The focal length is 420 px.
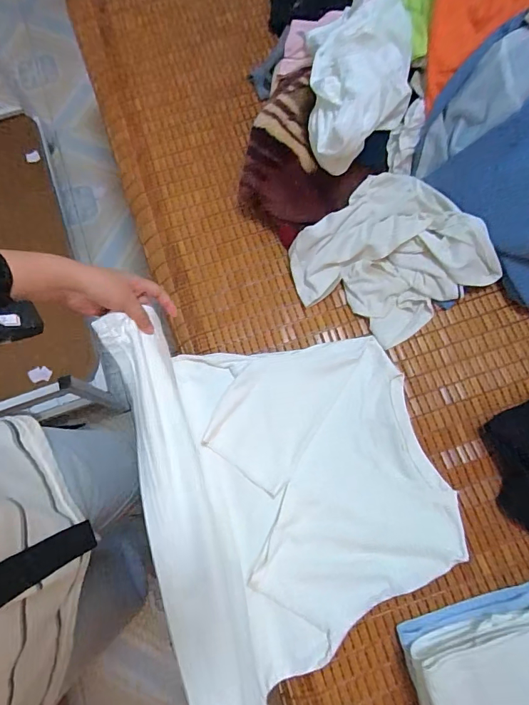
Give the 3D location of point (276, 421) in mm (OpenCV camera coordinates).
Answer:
(20, 117, 704)

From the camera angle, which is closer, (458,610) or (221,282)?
(458,610)

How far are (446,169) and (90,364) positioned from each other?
0.97 m

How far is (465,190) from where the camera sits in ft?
2.44

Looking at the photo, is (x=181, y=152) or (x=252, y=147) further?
(x=181, y=152)

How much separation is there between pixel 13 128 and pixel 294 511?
56.77 inches

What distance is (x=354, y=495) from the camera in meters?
0.66

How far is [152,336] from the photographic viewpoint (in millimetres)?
545

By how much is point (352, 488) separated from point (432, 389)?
222 mm

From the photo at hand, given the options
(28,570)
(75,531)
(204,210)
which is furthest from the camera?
(204,210)

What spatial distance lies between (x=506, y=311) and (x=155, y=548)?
0.69m

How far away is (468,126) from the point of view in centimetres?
68.2

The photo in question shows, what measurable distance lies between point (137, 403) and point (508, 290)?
0.67m

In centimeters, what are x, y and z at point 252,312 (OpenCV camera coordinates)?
(-2.1, -7.3, 76.1)

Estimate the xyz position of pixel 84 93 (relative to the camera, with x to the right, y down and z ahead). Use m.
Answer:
(-0.616, -0.887, 1.431)

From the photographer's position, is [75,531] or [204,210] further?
[204,210]

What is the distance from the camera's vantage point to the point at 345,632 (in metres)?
0.62

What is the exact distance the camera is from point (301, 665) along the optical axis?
23.94 inches

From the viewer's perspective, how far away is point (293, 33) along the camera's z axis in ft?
2.71

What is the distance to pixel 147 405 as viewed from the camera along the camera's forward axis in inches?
20.31

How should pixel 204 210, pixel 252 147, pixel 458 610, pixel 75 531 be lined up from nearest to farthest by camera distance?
pixel 75 531, pixel 458 610, pixel 252 147, pixel 204 210

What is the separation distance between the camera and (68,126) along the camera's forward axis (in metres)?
1.46

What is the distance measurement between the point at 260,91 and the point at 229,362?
596 mm
